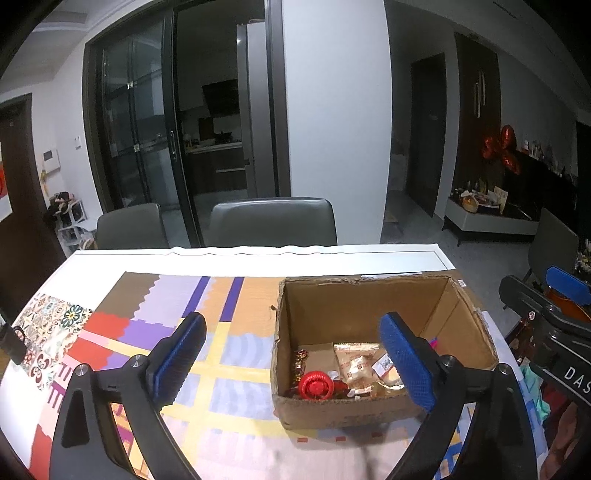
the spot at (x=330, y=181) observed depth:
127.1 centimeters
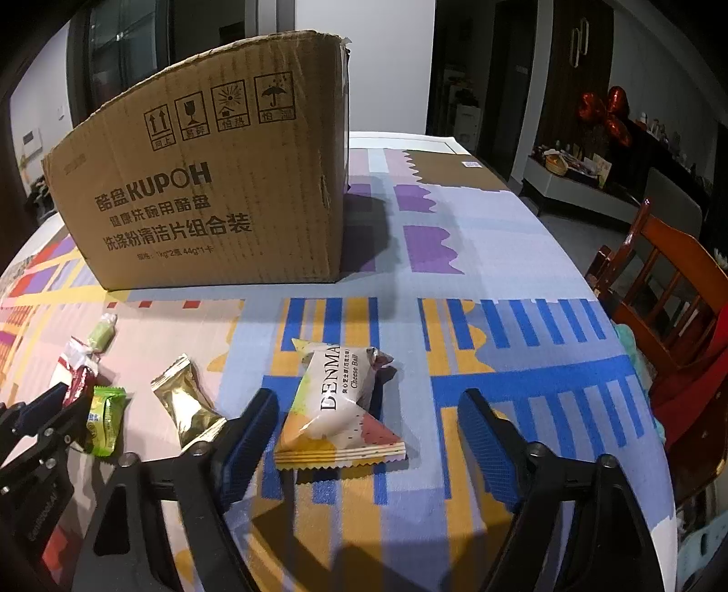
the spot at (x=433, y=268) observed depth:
19.7 centimeters
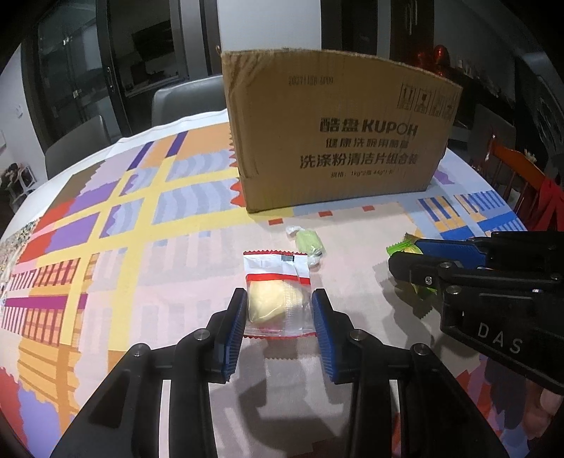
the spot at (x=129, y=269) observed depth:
17.4 centimeters
